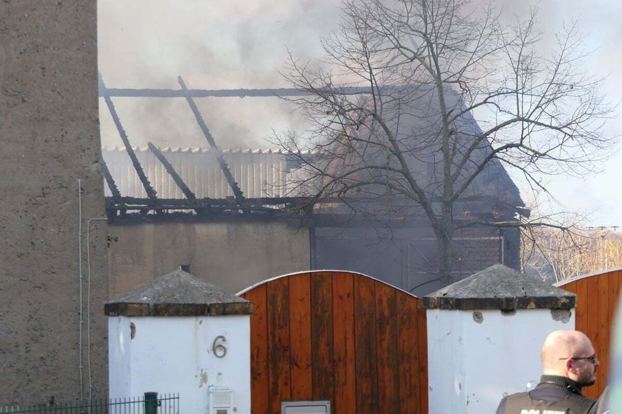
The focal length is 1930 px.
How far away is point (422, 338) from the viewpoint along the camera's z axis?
17703 mm

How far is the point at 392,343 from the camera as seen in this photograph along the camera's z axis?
1753 centimetres

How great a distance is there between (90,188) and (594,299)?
478 centimetres

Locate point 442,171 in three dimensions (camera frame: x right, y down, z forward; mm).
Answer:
(2941, -797, 43219)

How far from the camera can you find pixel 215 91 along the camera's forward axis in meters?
46.0

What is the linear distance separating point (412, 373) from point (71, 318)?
124 inches

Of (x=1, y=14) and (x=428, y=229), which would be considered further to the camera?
(x=428, y=229)

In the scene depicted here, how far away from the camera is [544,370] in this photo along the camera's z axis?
796 cm

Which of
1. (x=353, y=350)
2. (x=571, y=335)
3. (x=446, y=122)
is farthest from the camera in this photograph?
(x=446, y=122)

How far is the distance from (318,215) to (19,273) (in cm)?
2236

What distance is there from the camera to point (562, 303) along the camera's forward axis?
1502 centimetres

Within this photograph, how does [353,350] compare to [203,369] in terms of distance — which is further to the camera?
[353,350]

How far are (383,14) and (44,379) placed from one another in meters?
17.4

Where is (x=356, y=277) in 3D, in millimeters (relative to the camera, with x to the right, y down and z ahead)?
(412, 632, 17375)

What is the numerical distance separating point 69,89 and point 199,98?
28.4 m

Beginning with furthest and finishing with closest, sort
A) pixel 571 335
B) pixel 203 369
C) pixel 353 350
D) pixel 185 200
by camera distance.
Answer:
pixel 185 200 → pixel 353 350 → pixel 203 369 → pixel 571 335

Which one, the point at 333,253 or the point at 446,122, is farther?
the point at 333,253

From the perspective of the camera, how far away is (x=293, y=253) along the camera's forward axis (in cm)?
3991

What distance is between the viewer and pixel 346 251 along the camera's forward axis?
132 ft

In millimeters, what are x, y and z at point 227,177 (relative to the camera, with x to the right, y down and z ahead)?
(-1787, -626, 41562)

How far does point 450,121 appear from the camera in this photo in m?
31.4

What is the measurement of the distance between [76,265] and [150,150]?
1048 inches

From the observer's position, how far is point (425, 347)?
17.7 meters
